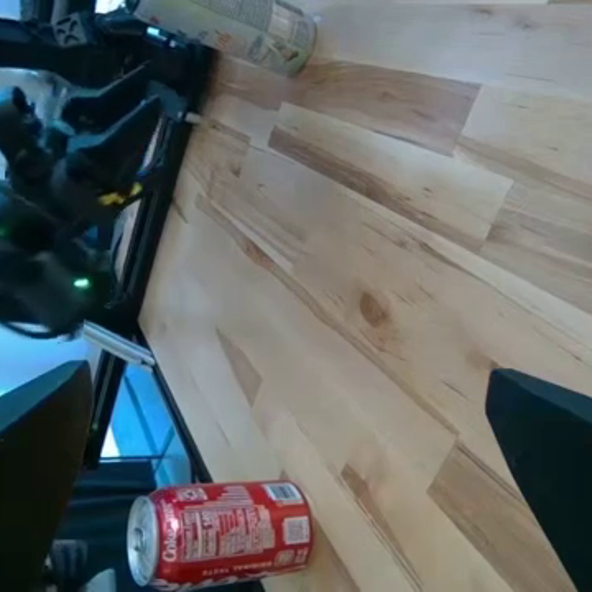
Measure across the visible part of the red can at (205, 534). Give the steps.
Actual span ≈ 13.3 cm
Edge pixels: (127, 544), (313, 521)
Span in the image = √((313 − 127)² + (544 − 521)²) = 187 px
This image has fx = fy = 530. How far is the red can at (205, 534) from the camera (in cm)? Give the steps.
Depth = focal length × actual span ÷ span in the image = 530 × 13.3 ÷ 187 = 37.7 cm
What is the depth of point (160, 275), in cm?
75.9
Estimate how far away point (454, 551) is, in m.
0.285
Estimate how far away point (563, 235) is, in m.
0.256
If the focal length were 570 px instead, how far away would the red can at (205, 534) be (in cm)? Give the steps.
Depth = focal length × actual span ÷ span in the image = 570 × 13.3 ÷ 187 = 40.5 cm
